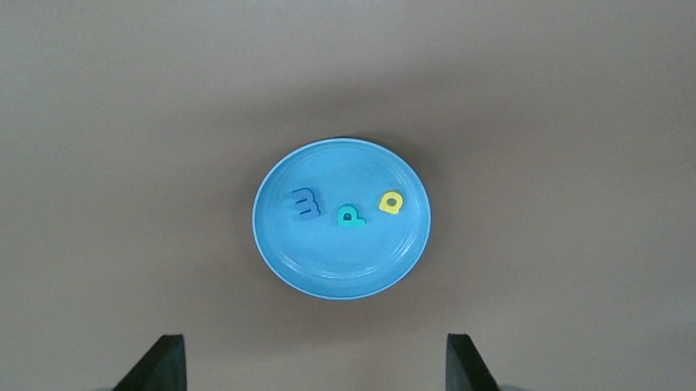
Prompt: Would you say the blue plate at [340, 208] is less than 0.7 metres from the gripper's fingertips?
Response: Yes

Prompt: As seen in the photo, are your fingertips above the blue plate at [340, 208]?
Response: No

